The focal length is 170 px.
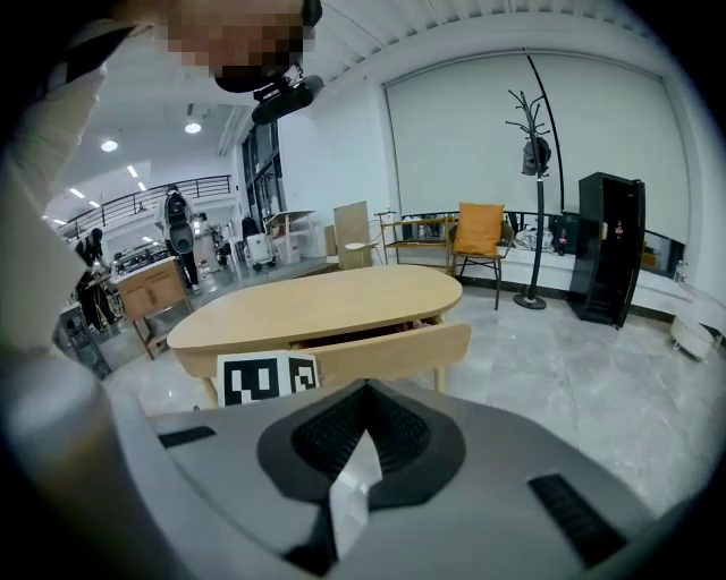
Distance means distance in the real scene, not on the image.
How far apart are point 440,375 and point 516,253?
58.55 inches

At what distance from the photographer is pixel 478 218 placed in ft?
4.072

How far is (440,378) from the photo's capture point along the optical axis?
0.522 meters

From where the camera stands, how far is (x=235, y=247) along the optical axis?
17.740ft

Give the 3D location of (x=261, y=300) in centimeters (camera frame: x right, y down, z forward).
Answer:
(-36.9, 1.7, 54.5)

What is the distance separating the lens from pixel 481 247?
120.8 cm

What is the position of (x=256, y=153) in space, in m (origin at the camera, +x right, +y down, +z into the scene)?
(-3.278, -4.259, 3.708)

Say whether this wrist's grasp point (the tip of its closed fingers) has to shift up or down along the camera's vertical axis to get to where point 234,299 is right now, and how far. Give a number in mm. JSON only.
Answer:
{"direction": "up", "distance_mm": 38}

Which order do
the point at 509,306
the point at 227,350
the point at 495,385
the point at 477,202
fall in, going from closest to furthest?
the point at 227,350
the point at 495,385
the point at 509,306
the point at 477,202

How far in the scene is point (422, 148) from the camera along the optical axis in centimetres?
149.8

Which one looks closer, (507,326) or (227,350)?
(227,350)

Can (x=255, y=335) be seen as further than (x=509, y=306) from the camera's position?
No

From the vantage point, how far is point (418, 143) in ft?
4.903

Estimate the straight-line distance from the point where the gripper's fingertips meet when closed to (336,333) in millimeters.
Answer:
236

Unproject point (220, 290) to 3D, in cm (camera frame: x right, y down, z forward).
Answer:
(-166.4, -6.2, 160.5)

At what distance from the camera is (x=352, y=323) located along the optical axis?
344 mm

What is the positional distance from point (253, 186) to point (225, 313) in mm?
5966

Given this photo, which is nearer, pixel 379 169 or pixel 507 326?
pixel 507 326

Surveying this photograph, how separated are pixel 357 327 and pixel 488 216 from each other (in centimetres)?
153.5

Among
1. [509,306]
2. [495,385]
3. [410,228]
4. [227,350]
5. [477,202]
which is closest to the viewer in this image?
[227,350]

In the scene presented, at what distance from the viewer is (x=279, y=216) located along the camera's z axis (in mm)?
2214

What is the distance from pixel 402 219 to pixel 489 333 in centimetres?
166.0

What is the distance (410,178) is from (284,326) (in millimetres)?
2102

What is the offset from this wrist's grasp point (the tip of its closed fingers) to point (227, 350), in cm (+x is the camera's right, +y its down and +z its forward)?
(-31.0, 7.1, 21.1)

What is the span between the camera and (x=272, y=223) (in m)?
2.585

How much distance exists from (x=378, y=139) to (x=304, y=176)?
1.530 meters

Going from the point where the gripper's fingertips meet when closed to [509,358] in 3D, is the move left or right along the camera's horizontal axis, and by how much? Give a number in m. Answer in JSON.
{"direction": "right", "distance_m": 0.725}
